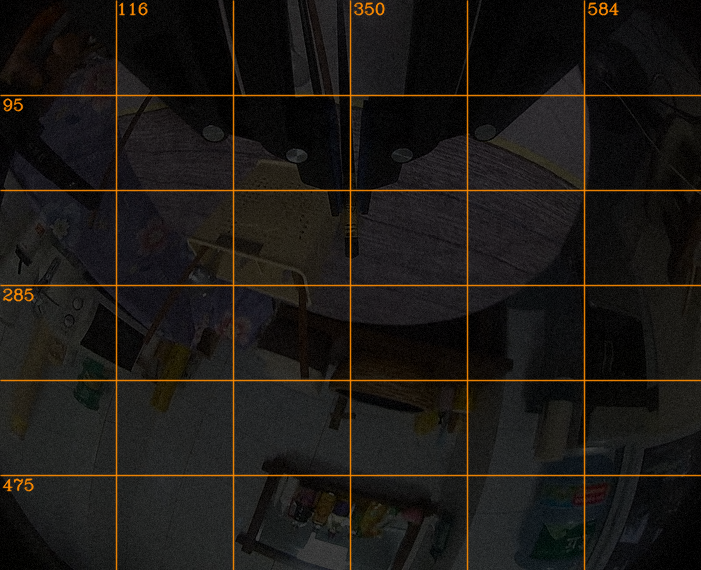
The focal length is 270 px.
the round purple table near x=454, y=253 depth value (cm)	36.6
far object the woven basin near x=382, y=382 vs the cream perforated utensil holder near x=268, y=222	woven basin
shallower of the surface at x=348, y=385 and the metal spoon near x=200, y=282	metal spoon near x=200, y=282
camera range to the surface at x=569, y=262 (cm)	61.7
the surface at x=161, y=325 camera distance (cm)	88.3
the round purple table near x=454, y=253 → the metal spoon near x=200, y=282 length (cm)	34.2
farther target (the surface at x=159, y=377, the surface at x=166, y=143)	surface at x=159, y=377
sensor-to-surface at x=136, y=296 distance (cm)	74.2
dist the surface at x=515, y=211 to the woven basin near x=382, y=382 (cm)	62.1
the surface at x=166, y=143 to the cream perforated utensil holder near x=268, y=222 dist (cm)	28.2
